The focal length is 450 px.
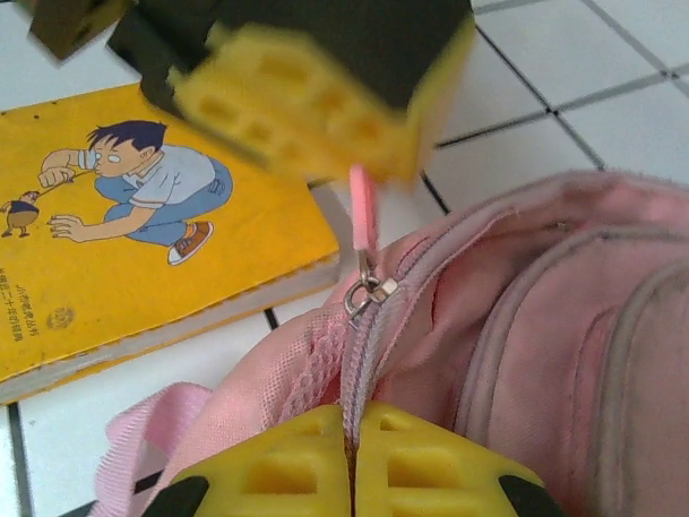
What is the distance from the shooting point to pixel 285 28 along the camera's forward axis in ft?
0.23

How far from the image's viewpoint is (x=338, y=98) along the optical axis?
3.25 inches

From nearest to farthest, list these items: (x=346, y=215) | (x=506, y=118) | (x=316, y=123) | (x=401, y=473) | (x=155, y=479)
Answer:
(x=401, y=473) → (x=316, y=123) → (x=155, y=479) → (x=346, y=215) → (x=506, y=118)

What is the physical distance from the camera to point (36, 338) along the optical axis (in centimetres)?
15.7

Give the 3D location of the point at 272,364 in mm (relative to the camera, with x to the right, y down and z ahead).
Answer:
(-16, 23, 97)

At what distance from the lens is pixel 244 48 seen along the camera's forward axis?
7.6 centimetres

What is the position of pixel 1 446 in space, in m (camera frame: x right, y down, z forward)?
(-0.122, 0.067, 0.155)

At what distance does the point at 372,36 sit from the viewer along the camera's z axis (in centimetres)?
8.2

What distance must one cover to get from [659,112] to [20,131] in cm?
35.6

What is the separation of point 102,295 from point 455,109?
208 millimetres

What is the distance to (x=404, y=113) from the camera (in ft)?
0.29

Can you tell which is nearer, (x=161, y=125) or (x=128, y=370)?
(x=128, y=370)

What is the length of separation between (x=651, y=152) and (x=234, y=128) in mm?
257

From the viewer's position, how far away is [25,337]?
6.17 inches

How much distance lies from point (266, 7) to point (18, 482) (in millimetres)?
173

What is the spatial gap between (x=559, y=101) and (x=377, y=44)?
234mm

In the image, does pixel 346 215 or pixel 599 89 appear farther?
pixel 599 89

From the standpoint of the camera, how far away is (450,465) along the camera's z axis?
0.07 meters

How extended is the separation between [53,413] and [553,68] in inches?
12.88

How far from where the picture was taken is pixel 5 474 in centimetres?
15.1

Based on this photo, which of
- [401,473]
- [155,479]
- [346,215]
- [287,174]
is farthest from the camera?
[346,215]

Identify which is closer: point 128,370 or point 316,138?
point 316,138

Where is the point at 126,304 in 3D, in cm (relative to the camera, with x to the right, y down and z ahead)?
(-8.2, 1.7, 16.5)
